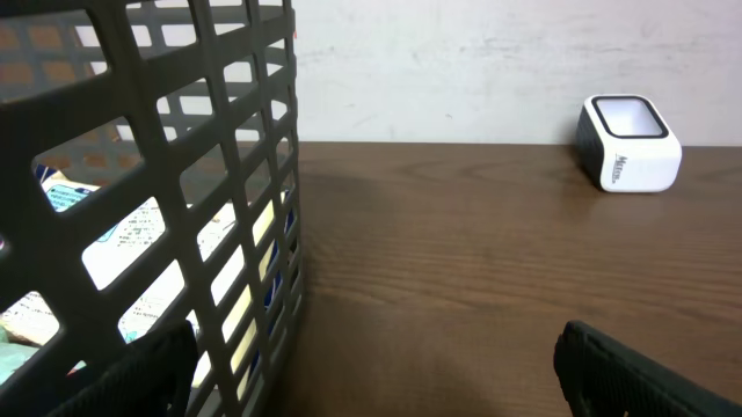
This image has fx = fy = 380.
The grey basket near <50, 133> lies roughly 3.2 in from the fingertips.
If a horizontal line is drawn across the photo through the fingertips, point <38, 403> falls below it.
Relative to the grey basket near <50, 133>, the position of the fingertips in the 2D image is lower.
